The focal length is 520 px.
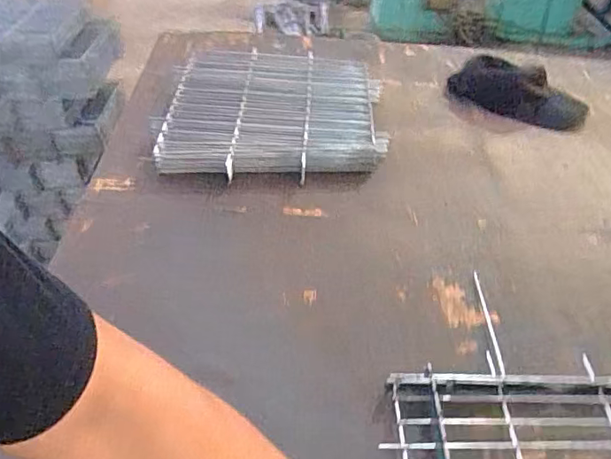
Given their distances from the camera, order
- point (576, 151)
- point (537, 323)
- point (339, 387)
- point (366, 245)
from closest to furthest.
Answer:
point (339, 387)
point (537, 323)
point (366, 245)
point (576, 151)

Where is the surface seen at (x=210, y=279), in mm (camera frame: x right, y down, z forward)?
(-128, 67, 694)

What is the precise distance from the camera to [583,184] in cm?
85.9

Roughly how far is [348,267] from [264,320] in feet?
0.459

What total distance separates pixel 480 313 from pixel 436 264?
9.1cm

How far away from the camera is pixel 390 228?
75.6 centimetres

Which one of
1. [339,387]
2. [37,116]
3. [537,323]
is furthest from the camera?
[37,116]

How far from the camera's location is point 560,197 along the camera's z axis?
83.1 cm

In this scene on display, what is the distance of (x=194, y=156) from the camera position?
816mm

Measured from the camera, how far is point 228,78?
96.5 cm

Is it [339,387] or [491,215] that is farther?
[491,215]

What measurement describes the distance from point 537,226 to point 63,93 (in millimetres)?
1155

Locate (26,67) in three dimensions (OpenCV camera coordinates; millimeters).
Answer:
(-681, -394, 1256)

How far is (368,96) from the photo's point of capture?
0.971 m

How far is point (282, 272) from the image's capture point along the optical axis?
70.5cm

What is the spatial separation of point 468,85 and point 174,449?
909mm

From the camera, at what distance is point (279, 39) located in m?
1.156

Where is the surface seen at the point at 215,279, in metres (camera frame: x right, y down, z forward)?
(-0.121, 0.067, 0.695)

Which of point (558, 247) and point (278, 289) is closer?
point (278, 289)

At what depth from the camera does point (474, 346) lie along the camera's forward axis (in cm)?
62.2

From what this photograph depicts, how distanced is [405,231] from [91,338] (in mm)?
546

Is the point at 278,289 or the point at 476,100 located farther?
the point at 476,100

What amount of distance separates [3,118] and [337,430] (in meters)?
1.264
